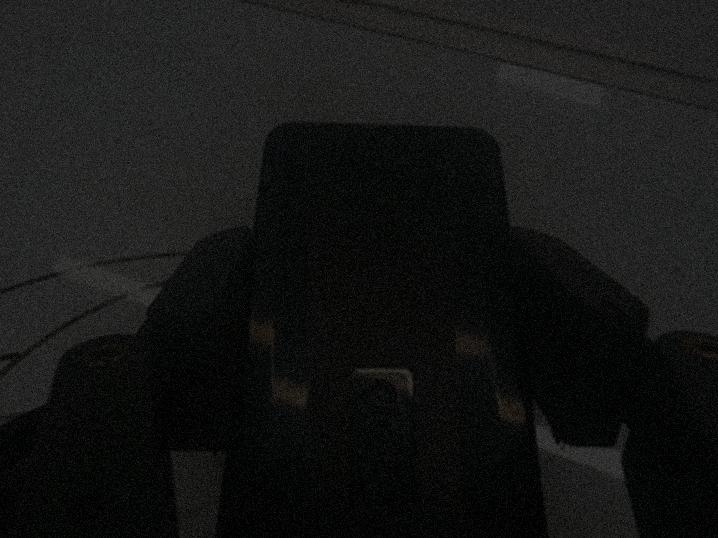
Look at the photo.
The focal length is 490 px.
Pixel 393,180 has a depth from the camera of 0.097 m.
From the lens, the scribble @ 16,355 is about 0.109 m away.
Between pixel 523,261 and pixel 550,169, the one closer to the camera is pixel 523,261.
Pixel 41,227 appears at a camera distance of 0.124 m.
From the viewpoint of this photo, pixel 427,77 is 0.153 m away.
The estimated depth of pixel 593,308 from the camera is 0.071 m.
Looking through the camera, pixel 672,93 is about 0.154 m away.
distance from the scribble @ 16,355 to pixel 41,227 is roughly 0.034 m
